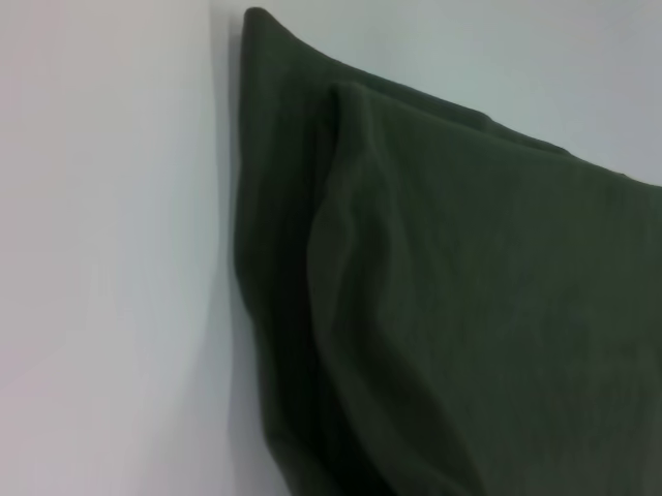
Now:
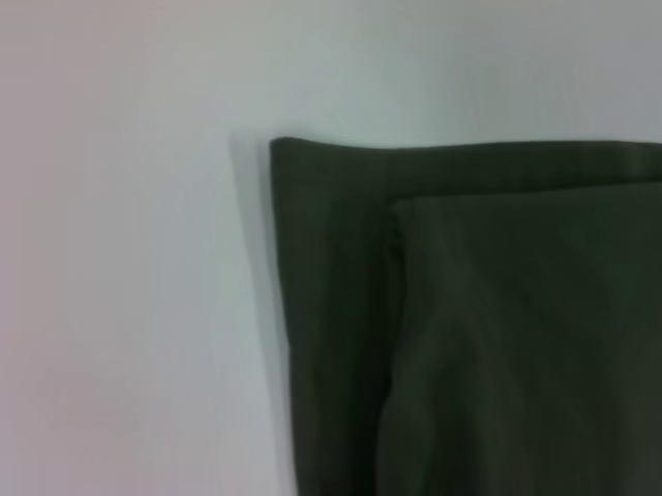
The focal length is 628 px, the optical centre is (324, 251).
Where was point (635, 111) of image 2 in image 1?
[493, 98]
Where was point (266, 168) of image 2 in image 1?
[237, 33]
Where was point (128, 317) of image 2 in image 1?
[115, 98]
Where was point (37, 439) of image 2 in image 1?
[24, 162]
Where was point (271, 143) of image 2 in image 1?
[247, 11]
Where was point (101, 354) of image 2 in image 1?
[89, 117]
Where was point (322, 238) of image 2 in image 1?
[276, 94]
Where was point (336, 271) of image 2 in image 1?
[283, 122]
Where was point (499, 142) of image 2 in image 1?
[404, 82]
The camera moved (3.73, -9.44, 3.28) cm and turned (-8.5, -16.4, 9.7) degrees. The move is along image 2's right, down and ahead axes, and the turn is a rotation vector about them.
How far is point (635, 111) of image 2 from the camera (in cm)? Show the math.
Same point in image 1: (493, 98)
Lens distortion: small
Without the rotation = (493, 98) rotated by (8.5, 16.4, -9.7) degrees = (680, -82)
Parallax in y = -82 - 111 = -193 px
Pixels from centre = -82 - 251 = -333 px
Depth = (focal length × move down - pixels from centre × move ahead) / parallax = (628 × (-9.44) - (-333) × 3.28) / (-193) = (-5928.32 - (-1092.24)) / (-193) = -4836.08 / (-193) = 25.1 cm
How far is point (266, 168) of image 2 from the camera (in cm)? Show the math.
Same point in image 1: (237, 33)
Lens distortion: small
Without the rotation = (237, 33) rotated by (8.5, 16.4, -9.7) degrees = (372, -72)
Parallax in y = -72 - 168 = -240 px
Pixels from centre = -72 - 251 = -323 px
Depth = (focal length × move down - pixels from centre × move ahead) / parallax = (628 × (-9.44) - (-323) × 3.28) / (-240) = (-5928.32 - (-1059.44)) / (-240) = -4868.88 / (-240) = 20.3 cm
